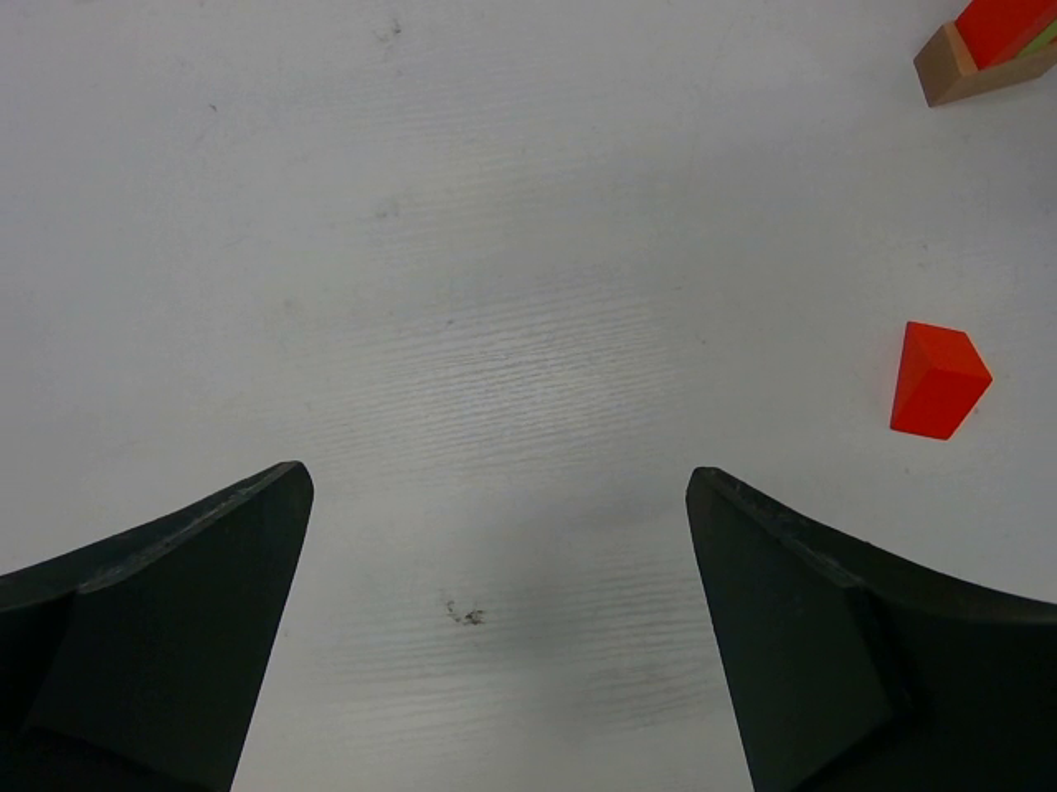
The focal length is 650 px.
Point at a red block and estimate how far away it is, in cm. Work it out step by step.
Location: (945, 378)
Edges: (935, 438), (953, 330)
Span in pixels = sqrt((953 - 935)^2 + (438 - 330)^2) = 109 px
Physical span: about 4.6 cm
Depth = focal length * physical span / span in pixels = 650 * 4.6 / 109 = 27.4 cm
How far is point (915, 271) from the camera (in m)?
0.28
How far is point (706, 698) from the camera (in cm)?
27.0
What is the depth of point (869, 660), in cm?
7.3
